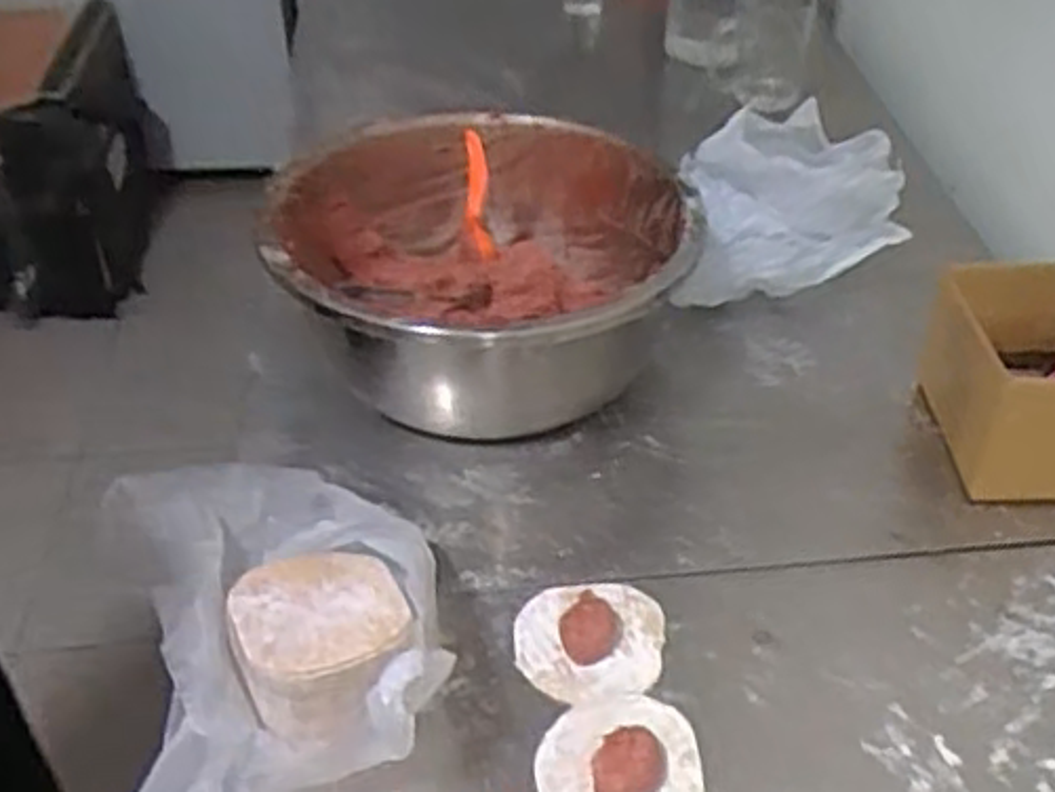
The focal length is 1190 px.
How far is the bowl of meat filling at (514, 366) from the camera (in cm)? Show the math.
Endpoints: (255, 244), (705, 244)
Real span ≈ 31.6 cm
Apparent span = 705 - 255 = 450 px
Distance = focal length · real span / apparent span = 1190 · 31.6 / 450 = 83.6 cm
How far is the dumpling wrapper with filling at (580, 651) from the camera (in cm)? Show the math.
Endpoints: (513, 643), (665, 643)
Real span ≈ 8.4 cm
Apparent span = 665 - 513 = 152 px
Distance = focal length · real span / apparent span = 1190 · 8.4 / 152 = 65.8 cm
